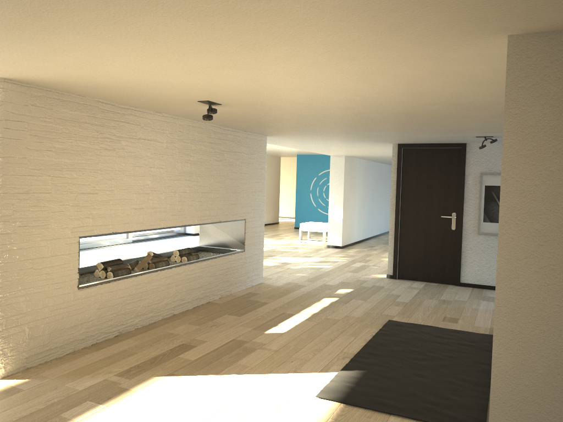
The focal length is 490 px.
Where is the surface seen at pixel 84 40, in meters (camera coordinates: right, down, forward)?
(-0.89, -0.74, 2.21)

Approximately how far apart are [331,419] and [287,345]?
4.18 feet

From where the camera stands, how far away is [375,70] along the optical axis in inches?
102

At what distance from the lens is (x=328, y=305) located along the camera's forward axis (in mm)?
5412

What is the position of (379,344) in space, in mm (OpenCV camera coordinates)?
(819, 1170, 4069)

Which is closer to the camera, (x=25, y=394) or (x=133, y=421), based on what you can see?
(x=133, y=421)

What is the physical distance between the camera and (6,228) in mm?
3182

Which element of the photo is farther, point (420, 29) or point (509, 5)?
point (420, 29)

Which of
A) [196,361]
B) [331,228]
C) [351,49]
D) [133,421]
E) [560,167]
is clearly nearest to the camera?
[560,167]

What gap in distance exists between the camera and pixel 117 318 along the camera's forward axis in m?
4.13

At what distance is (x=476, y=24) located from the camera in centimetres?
183

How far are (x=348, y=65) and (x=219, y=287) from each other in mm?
3626

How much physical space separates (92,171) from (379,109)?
2.32m

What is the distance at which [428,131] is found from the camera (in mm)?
5362

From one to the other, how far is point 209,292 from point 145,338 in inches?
52.4

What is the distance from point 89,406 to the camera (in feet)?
9.34

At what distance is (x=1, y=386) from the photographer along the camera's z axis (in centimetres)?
308

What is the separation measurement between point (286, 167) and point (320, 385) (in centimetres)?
1571

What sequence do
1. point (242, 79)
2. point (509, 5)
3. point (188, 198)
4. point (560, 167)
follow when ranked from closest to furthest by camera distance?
point (509, 5) → point (560, 167) → point (242, 79) → point (188, 198)

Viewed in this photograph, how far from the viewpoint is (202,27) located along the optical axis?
196 centimetres

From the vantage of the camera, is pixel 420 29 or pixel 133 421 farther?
pixel 133 421

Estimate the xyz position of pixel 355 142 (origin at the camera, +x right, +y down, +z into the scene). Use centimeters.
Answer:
(105, -89, 690)

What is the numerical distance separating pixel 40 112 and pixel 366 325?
131 inches
